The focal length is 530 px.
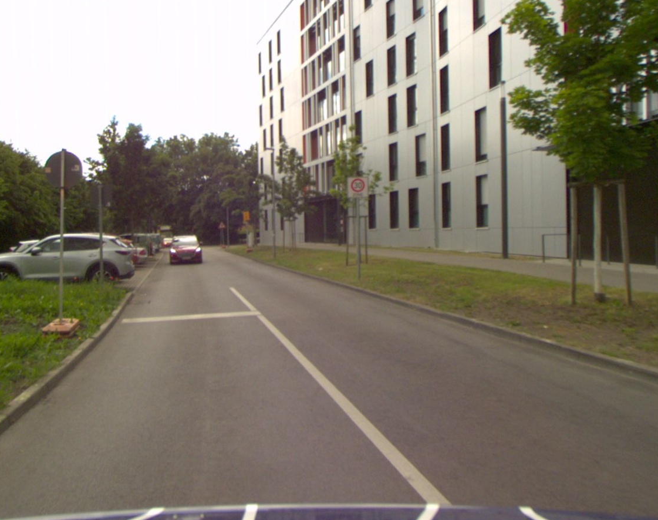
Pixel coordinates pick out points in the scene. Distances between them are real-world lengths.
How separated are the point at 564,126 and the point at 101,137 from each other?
1225 inches

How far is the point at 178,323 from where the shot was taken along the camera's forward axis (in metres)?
10.1

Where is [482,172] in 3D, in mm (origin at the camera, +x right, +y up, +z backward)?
(6196, 3687, -23375)

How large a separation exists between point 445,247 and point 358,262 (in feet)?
24.8

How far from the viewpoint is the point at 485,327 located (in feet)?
28.2

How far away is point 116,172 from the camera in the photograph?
3186 centimetres

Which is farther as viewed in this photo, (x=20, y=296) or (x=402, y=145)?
(x=402, y=145)

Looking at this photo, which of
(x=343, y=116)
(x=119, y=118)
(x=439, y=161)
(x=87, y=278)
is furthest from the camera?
(x=343, y=116)

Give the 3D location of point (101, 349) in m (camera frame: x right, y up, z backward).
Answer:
(-3.55, -1.38, -7.88)

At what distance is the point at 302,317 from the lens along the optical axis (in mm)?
10464

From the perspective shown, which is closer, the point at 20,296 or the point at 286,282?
the point at 20,296

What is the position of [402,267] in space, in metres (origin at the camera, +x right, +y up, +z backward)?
(2.31, -0.23, -18.67)

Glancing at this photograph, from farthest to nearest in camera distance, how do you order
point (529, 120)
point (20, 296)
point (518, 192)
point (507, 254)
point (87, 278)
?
point (518, 192) > point (507, 254) > point (87, 278) > point (20, 296) > point (529, 120)

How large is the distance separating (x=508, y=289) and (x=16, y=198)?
97.9 feet

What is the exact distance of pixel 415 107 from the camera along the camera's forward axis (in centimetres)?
3046

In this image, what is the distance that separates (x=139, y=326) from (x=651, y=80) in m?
9.30

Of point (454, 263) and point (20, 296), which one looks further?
point (454, 263)

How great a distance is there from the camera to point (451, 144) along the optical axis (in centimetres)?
2611

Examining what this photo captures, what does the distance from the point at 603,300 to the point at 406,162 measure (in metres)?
21.6

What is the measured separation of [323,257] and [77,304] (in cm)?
1462

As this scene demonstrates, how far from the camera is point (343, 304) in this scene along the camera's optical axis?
12.2 m

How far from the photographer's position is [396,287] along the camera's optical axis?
1381 centimetres

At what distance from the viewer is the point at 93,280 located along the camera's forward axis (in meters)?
14.5
